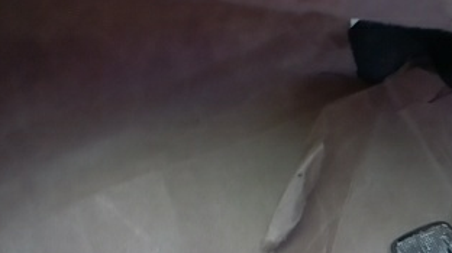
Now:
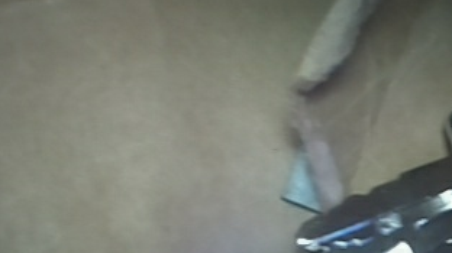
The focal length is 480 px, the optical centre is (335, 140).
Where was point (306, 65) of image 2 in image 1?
[271, 232]
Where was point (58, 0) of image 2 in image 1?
[103, 196]
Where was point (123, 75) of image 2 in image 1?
[152, 243]
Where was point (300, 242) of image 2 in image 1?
out of view
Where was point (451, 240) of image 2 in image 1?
out of view
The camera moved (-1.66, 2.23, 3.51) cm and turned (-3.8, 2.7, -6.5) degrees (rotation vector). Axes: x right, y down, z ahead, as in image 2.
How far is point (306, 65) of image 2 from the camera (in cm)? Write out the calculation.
In image 1: (271, 232)
Lens distortion: small
Without the rotation = (271, 232) rotated by (3.8, -2.7, 6.5) degrees = (240, 191)
Parallax in y = 191 − 65 = 126 px
Pixels from centre = 191 − 140 = 51 px
Depth = (focal length × move down − pixels from centre × move ahead) / parallax = (480 × 2.23 − 51 × 3.51) / 126 = (1070.4 − 179.01) / 126 = 891.39 / 126 = 7.1 cm
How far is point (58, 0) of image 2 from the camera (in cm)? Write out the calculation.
In image 1: (103, 196)
Lens distortion: too large to triangulate
Depth ≈ 7.6 cm
